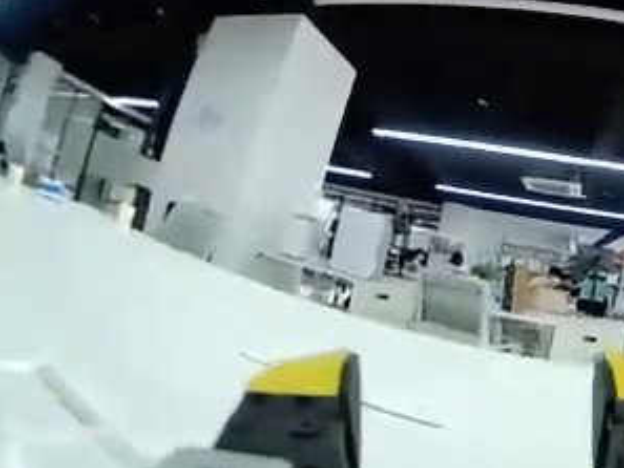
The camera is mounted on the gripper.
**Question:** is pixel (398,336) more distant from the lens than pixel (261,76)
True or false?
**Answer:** False

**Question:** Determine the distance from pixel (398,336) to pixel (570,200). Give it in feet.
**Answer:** 14.4 ft

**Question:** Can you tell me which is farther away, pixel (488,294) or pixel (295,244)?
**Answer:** Pixel (295,244)

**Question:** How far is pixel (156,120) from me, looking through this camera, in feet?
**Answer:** 13.3 ft

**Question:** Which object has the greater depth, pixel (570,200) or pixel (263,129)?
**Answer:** Pixel (570,200)

